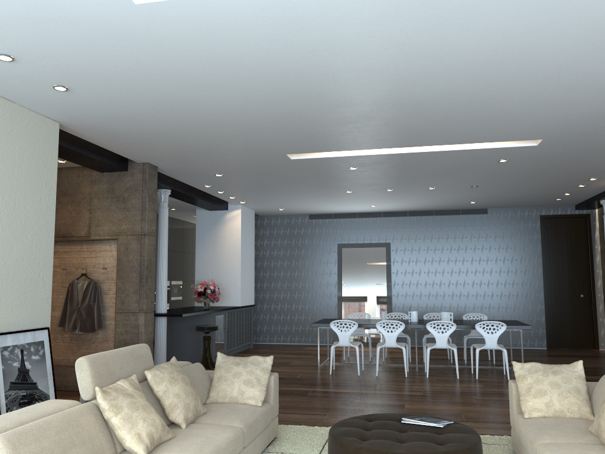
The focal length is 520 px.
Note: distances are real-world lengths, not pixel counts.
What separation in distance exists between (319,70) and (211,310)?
19.7 feet

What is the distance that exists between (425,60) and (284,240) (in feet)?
28.8

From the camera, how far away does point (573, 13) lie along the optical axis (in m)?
3.17

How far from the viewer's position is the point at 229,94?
448 centimetres

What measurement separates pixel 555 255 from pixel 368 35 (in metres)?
9.36

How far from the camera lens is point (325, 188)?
29.3 ft

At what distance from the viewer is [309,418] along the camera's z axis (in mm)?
5416

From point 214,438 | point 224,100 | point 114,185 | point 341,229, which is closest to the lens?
point 214,438

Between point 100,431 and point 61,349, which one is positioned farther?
point 61,349

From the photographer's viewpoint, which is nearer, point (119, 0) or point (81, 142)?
point (119, 0)

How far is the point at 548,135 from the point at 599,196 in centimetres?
473

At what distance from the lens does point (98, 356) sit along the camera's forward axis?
332 cm

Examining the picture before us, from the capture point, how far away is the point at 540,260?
36.5 ft

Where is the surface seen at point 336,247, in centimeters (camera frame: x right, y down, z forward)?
(78, 48, 1207)

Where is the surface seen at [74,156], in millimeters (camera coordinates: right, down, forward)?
(-2691, -834, 6190)

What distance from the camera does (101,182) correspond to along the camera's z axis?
23.2 feet

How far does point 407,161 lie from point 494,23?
12.3 ft

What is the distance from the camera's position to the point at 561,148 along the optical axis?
6.37m

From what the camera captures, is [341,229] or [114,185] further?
[341,229]

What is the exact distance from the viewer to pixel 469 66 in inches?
155

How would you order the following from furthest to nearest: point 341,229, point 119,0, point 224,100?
point 341,229
point 224,100
point 119,0

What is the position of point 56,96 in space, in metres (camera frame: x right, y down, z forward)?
(-2.11, -1.12, 4.50)

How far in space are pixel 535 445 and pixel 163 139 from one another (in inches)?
181
